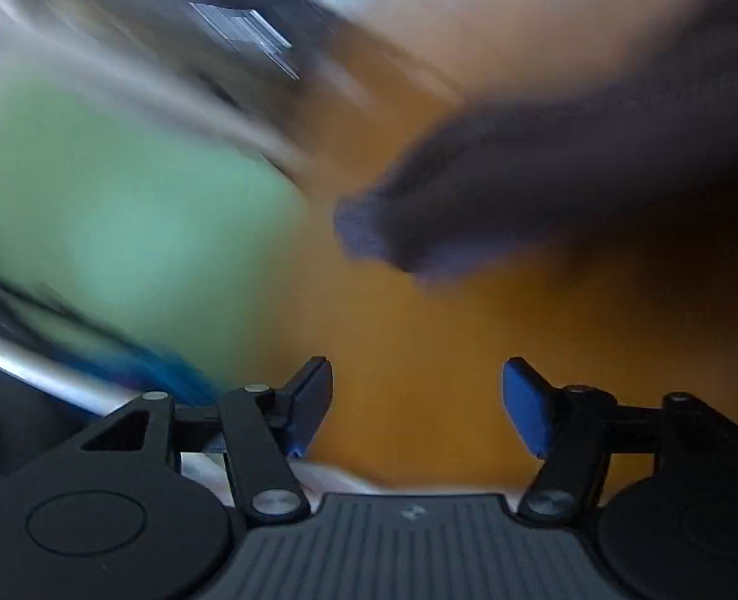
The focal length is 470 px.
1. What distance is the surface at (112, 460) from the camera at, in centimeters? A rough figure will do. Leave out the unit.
7
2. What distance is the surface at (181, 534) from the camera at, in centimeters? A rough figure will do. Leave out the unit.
6
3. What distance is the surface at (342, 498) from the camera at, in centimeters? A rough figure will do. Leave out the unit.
7
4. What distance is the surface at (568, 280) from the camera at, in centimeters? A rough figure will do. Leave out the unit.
24
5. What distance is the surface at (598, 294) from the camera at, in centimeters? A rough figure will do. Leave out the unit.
22
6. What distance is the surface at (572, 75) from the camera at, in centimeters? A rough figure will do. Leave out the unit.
29
